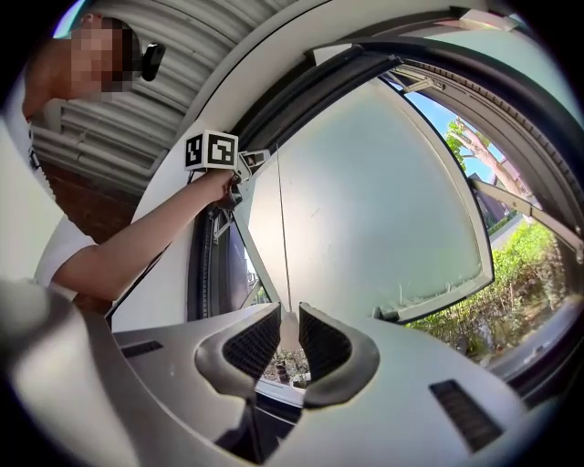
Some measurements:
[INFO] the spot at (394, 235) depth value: 13.7 in.
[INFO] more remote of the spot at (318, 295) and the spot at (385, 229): The spot at (318, 295).
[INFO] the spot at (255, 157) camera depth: 11.0 in.
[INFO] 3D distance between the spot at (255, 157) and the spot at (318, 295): 19.2 in.
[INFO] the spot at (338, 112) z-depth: 14.9 in.
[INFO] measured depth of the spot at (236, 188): 10.9 in.
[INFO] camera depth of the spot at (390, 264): 14.1 in.
